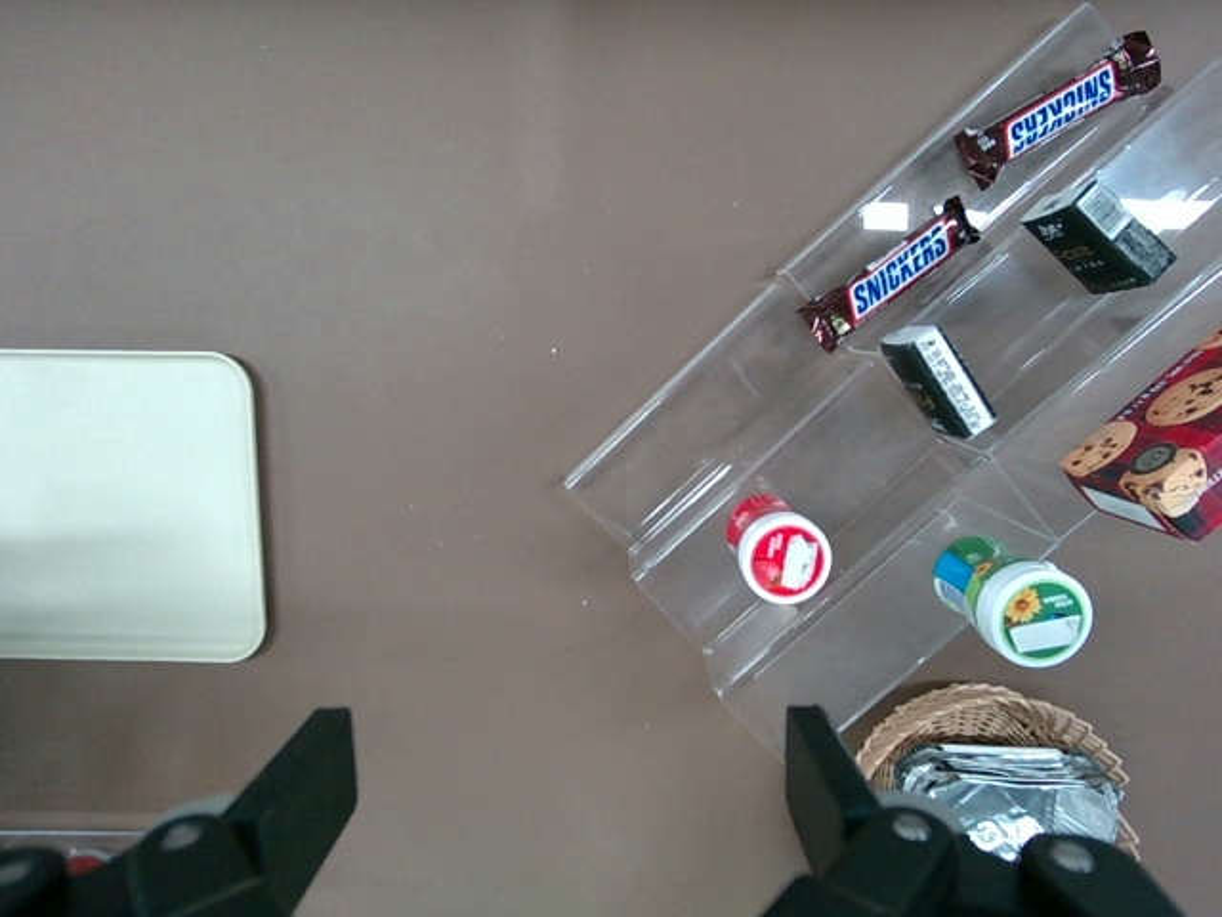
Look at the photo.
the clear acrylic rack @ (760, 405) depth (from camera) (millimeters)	596
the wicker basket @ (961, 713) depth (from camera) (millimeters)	614
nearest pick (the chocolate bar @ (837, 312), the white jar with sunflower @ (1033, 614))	white jar with sunflower
